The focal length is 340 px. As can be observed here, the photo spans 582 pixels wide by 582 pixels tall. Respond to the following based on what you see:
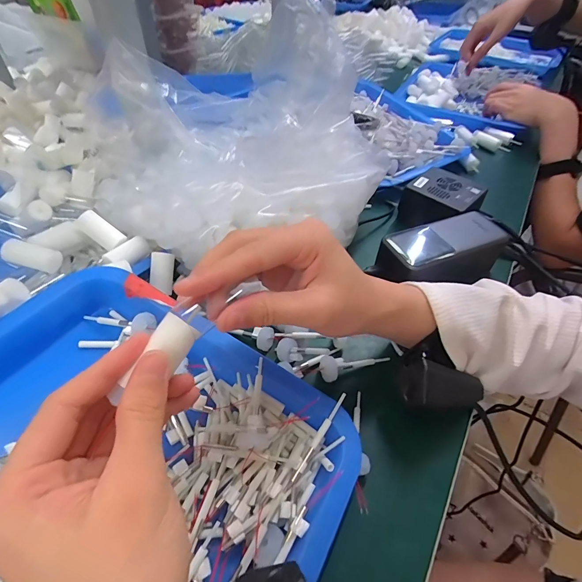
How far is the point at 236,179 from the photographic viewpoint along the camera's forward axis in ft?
1.012

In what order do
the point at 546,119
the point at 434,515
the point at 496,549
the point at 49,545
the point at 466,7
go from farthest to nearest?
the point at 466,7 → the point at 496,549 → the point at 546,119 → the point at 434,515 → the point at 49,545

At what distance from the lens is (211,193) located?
311 mm

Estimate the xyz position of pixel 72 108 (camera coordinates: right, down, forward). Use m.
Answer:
(-0.353, -0.294, 0.550)

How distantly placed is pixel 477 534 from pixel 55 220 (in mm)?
917

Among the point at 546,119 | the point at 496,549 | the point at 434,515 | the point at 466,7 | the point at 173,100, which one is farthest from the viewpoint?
the point at 466,7

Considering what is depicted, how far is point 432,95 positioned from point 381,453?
27.79 inches

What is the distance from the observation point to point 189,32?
30.02 inches

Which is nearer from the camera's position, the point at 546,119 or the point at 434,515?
the point at 434,515

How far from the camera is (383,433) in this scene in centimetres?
26.6

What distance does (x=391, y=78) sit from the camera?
32.52 inches

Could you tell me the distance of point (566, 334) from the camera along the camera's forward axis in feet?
0.860

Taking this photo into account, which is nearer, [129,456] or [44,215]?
[129,456]

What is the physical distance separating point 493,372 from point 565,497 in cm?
83.2

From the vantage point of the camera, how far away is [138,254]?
1.081 ft

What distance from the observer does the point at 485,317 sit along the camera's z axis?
238 millimetres

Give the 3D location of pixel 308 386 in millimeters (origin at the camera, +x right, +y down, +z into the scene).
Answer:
(12, 70, 248)

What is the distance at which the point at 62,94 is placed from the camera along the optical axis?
1.774 ft

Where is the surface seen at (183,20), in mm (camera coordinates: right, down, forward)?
(-233, -584, 736)

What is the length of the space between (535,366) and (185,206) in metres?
0.322

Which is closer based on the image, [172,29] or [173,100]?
[173,100]

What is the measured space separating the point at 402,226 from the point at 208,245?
9.74 inches

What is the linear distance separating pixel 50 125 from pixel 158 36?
0.369m
